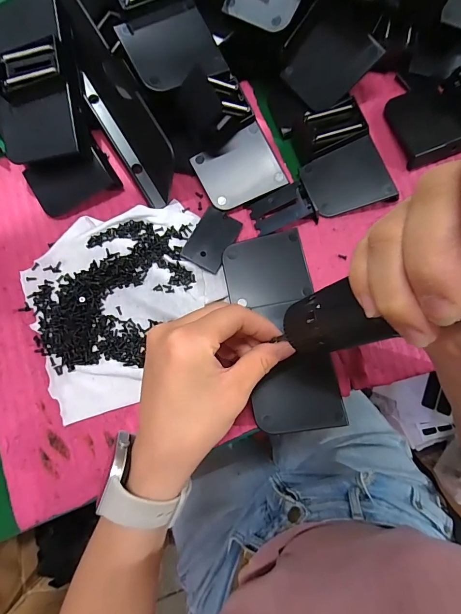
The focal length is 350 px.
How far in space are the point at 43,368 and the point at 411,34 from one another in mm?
457

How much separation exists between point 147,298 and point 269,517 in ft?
0.98

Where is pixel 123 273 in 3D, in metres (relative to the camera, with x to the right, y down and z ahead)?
(-0.096, -0.030, 0.316)

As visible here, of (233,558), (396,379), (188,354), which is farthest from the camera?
(233,558)

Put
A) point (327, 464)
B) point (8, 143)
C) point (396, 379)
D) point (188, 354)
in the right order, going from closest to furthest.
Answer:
1. point (188, 354)
2. point (396, 379)
3. point (8, 143)
4. point (327, 464)

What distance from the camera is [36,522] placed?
284mm

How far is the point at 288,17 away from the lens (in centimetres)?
29.2

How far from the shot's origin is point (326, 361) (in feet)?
0.93

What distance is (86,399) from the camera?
0.30m

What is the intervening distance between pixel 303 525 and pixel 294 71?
0.46 meters

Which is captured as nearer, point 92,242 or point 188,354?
point 188,354

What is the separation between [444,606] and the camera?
203mm

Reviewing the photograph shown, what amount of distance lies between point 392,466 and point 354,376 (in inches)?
10.02

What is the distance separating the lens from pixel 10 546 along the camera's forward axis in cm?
80.6

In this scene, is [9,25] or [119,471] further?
[9,25]

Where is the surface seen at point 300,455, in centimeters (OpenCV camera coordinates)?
(10.3, 21.8, 52.0)

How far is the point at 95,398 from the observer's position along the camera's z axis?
29.8 centimetres

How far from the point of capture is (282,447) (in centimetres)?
53.6

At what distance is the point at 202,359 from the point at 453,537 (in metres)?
0.39

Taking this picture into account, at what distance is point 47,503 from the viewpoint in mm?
285

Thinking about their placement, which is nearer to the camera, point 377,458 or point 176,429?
point 176,429

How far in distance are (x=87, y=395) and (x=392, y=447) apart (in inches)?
16.50

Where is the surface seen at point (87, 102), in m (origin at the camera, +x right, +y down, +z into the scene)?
(-0.134, -0.192, 0.331)
